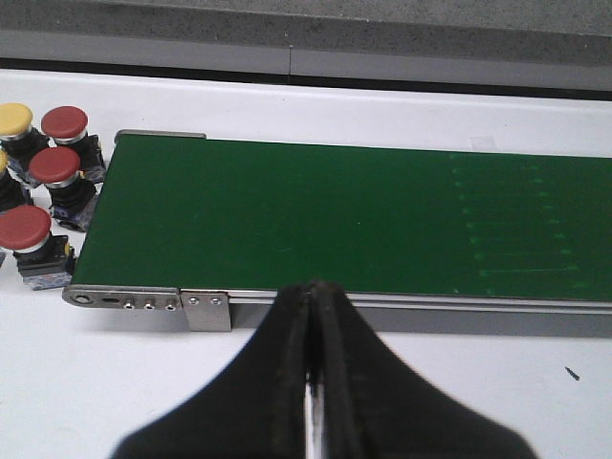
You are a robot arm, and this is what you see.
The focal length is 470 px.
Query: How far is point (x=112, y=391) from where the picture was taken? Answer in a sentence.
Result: From the lens, point (x=112, y=391) is about 35.4 centimeters away.
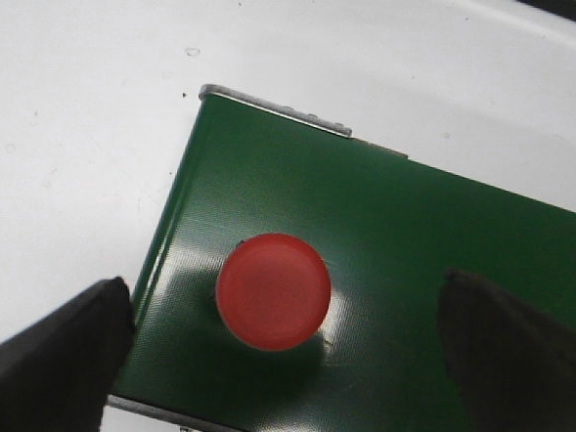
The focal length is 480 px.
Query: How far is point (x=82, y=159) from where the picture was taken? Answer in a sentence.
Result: From the lens, point (x=82, y=159) is about 29.2 centimeters away.
